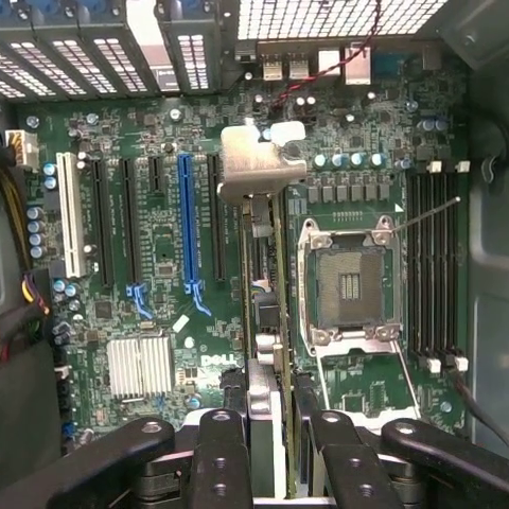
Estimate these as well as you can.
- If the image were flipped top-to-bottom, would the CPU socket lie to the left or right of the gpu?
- Right
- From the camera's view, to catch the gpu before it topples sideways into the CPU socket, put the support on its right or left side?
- Right
